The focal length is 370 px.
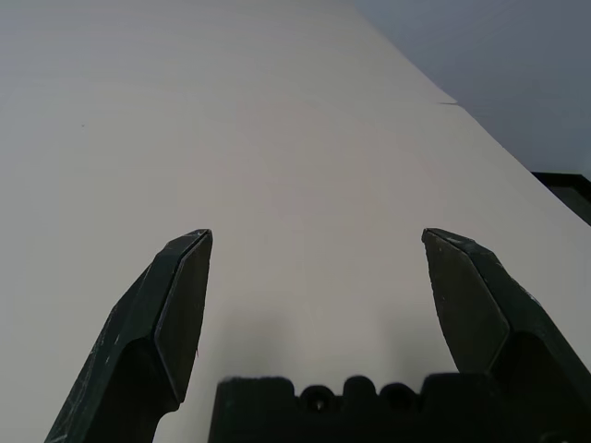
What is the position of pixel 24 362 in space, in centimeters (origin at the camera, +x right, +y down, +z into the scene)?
(-10.9, 5.8, 14.8)

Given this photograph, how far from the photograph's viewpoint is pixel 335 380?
160 mm

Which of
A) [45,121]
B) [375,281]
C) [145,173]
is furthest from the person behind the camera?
[45,121]

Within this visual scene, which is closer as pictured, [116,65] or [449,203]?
[449,203]

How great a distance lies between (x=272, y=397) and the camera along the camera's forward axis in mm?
59

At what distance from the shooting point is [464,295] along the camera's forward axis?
0.306 feet

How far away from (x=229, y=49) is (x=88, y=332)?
0.45 meters

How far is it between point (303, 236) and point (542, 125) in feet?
4.28

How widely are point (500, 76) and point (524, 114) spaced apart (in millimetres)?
198

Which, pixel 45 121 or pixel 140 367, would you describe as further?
pixel 45 121

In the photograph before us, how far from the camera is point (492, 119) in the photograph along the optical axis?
115.1cm

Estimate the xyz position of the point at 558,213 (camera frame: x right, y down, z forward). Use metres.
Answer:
(0.215, -0.006, 0.288)

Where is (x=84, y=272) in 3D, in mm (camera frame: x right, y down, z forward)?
(-106, 26, 186)

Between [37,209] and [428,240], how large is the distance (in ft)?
0.72

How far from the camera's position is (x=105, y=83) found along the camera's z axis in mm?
365

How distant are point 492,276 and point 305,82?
0.40 metres

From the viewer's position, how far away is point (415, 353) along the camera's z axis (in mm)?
175

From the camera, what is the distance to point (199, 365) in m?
0.16

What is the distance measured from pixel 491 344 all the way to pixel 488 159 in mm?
318

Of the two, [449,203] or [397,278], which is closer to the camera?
[397,278]

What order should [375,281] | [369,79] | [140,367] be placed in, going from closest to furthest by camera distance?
[140,367] → [375,281] → [369,79]

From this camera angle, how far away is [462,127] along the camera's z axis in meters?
0.40

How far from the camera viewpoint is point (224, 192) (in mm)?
252
